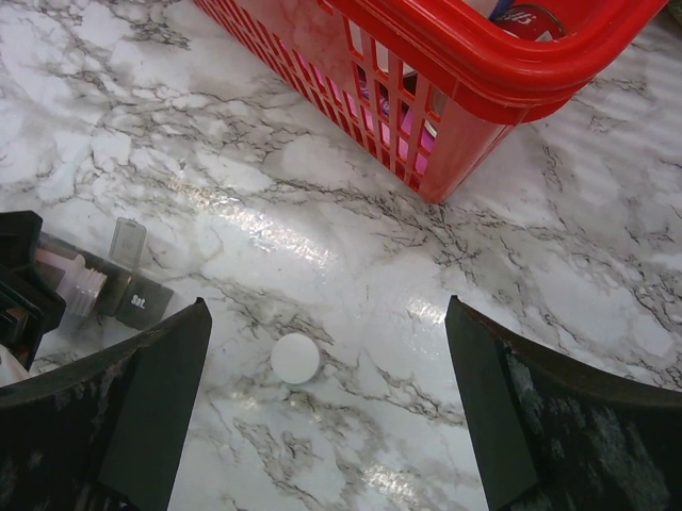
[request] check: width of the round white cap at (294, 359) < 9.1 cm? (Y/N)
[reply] Y
